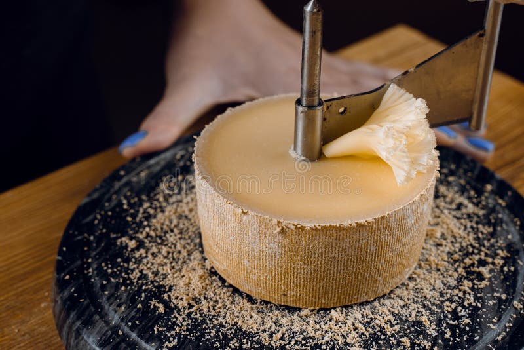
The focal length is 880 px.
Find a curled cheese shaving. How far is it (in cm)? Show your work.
Location: (393, 136)
Edges: (322, 149), (430, 128)
Size in pixels = √((430 - 322)² + (149 - 128)²) = 110 px
True size ≈ 4.9 cm
Depth = focal length · true size / size in pixels = 880 · 4.9 / 110 = 39.2 cm
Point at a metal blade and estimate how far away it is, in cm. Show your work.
Location: (420, 82)
Edges: (323, 125), (478, 67)
Size in pixels = √((478 - 323)² + (125 - 67)²) = 165 px
True size ≈ 7.8 cm
Depth = focal length · true size / size in pixels = 880 · 7.8 / 165 = 41.6 cm
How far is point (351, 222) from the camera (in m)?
0.380
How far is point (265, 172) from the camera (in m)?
0.409
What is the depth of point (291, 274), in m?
0.398
